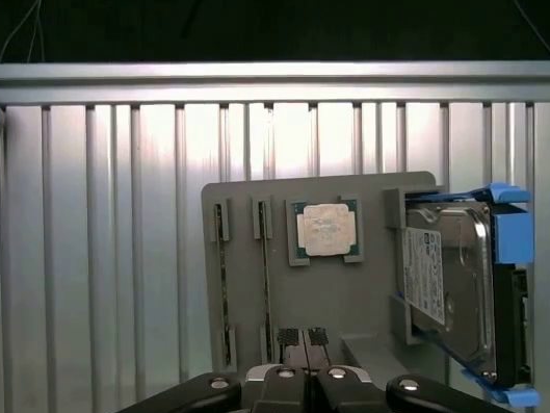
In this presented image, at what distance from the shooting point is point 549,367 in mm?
376

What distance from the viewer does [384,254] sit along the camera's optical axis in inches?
14.24

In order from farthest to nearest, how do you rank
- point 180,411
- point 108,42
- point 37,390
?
point 108,42 > point 37,390 > point 180,411

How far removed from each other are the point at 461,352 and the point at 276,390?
0.630 ft

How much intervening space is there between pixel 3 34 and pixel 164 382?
1267 mm

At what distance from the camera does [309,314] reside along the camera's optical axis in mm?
359

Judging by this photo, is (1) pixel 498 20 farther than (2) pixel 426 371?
Yes

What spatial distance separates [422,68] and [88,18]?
112.8 centimetres

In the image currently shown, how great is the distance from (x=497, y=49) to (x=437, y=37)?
18.5cm

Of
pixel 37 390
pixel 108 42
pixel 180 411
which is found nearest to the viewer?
pixel 180 411

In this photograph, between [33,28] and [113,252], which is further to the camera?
[33,28]

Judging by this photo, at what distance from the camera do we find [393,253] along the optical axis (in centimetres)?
36.2

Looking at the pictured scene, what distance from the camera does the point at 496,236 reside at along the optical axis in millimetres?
213

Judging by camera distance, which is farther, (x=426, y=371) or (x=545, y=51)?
(x=545, y=51)

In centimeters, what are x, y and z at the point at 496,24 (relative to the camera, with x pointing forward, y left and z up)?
(122.3, -65.8, 54.1)

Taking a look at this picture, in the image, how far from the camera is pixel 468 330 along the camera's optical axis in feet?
0.776

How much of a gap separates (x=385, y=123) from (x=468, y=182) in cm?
9.3

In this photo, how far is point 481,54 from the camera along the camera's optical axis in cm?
121.7

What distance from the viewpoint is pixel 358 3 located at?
3.928 ft

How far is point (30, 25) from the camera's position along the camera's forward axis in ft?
3.892

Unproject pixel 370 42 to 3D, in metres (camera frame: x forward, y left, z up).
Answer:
(1.195, -0.278, 0.477)

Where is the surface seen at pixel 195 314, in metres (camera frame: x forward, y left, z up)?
(0.363, 0.071, -0.097)

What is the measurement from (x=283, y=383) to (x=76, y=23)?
1350 mm
